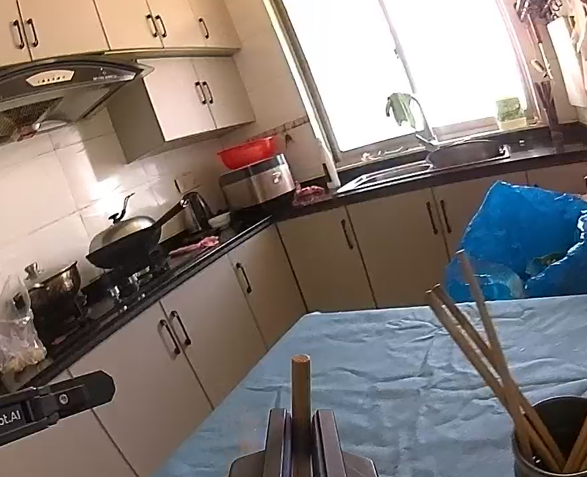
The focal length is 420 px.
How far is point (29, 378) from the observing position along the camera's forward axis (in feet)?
2.808

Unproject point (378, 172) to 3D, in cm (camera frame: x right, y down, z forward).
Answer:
(42.6, -34.0, 205.3)

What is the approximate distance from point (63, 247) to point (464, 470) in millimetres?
1674

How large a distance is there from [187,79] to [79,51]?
676 mm

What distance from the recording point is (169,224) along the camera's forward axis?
2.041 metres

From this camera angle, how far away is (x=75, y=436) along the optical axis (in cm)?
90.6

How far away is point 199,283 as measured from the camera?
1.439 m

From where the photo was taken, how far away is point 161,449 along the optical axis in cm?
113.3

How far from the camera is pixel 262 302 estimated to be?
5.621ft

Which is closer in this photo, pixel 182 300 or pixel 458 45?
pixel 182 300

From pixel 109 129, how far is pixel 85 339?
47.82 inches

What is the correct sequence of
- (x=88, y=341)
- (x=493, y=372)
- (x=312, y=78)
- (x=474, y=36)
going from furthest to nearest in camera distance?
(x=312, y=78), (x=474, y=36), (x=88, y=341), (x=493, y=372)

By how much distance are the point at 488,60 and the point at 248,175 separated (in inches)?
51.95

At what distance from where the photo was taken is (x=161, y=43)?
170.9 cm

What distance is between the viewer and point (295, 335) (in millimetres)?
735

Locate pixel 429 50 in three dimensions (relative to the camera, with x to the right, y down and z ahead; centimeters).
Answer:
(68.4, -99.2, 190.0)

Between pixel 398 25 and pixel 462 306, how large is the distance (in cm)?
182.1

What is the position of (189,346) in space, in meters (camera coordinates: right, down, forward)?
(-0.355, 0.359, 1.338)

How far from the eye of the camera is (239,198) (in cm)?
189.8

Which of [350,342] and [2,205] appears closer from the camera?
[350,342]

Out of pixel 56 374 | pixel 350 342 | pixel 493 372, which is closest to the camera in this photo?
pixel 493 372

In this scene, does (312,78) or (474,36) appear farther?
(312,78)

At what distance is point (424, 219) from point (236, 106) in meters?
1.258
